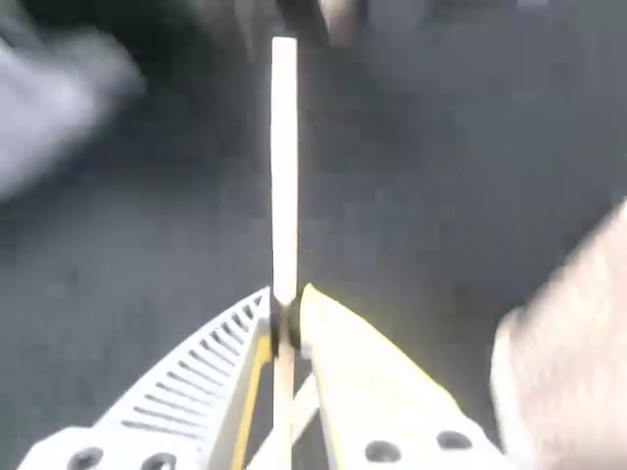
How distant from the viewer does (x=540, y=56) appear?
273 mm

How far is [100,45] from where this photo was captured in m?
0.321

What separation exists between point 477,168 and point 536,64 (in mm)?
75

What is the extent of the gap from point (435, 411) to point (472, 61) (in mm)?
255

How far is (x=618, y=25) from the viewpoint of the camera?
0.884ft

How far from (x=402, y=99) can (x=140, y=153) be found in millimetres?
179

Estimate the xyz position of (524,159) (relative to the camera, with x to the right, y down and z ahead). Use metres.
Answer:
(0.126, -0.047, 0.266)

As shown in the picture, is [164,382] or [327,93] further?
[327,93]

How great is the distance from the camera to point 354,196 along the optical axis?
0.278 m

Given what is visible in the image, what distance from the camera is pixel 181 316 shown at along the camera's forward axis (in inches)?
10.96

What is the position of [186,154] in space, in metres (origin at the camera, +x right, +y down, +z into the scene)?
(-0.085, -0.056, 0.299)

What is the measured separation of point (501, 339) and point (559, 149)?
0.386 feet

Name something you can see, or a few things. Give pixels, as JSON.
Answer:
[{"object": "single chopstick", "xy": [282, 166]}]

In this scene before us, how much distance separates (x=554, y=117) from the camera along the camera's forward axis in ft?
0.874

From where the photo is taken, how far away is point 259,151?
294mm

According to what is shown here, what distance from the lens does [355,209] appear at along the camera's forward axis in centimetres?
27.6
